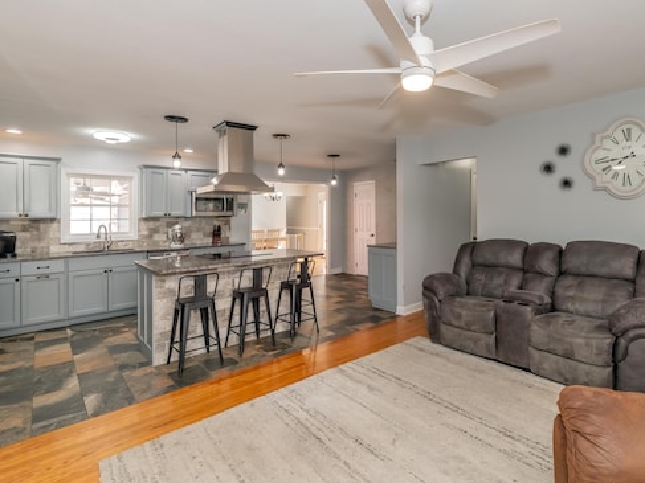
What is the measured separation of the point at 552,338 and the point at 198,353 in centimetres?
338

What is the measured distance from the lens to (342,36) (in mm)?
2208

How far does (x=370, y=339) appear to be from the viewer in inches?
163

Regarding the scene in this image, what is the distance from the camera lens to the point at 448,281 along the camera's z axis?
388 cm

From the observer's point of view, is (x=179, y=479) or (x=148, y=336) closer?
(x=179, y=479)

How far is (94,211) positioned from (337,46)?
508 centimetres

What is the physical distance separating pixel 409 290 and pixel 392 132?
2.23 m

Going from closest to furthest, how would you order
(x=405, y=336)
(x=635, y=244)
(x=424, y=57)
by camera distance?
(x=424, y=57), (x=635, y=244), (x=405, y=336)

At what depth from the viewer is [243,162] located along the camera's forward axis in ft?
14.6

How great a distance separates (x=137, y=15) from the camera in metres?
2.11

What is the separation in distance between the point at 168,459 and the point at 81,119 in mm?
3758

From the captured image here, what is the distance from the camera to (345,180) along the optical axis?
8.45 m

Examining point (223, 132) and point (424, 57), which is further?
point (223, 132)

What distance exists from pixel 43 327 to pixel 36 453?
3058 mm

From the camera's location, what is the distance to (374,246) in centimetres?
555

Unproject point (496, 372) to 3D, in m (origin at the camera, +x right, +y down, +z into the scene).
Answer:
(1.57, 1.18, 3.11)

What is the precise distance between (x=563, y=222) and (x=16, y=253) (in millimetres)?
6835

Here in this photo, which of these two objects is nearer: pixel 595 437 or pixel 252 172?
pixel 595 437

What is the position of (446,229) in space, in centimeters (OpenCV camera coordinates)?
(203, -19, 563)

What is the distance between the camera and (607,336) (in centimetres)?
255

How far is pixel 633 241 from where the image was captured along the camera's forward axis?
3.18 metres

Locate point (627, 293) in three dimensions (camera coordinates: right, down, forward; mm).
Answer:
(2667, 453, 2881)

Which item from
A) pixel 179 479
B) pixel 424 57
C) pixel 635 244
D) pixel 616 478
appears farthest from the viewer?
pixel 635 244
